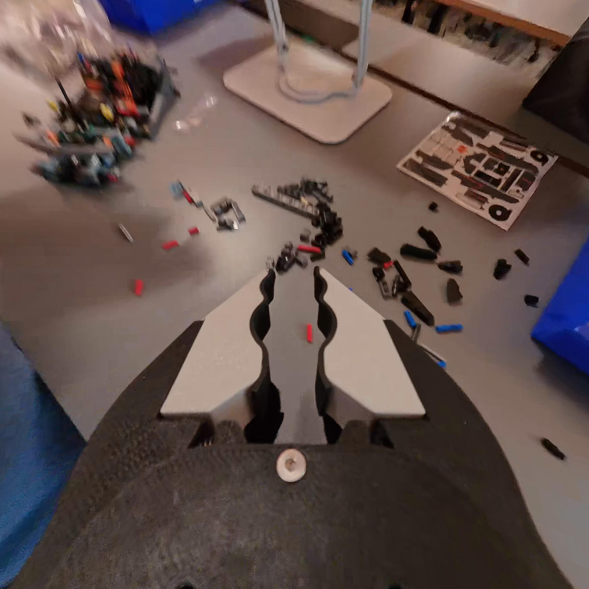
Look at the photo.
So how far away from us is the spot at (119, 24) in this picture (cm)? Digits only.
44.3
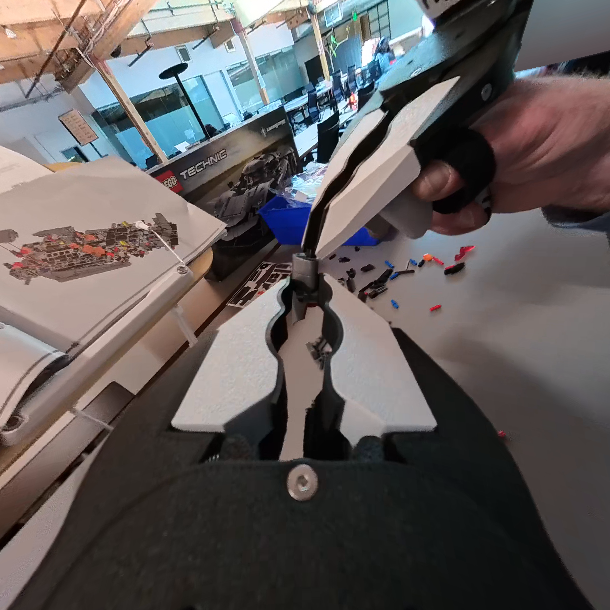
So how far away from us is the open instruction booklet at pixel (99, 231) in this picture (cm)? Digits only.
30.3
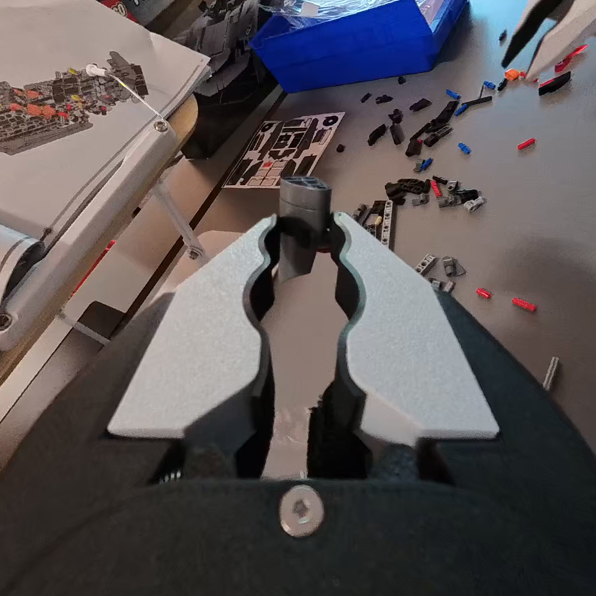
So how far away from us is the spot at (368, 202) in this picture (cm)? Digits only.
39.4
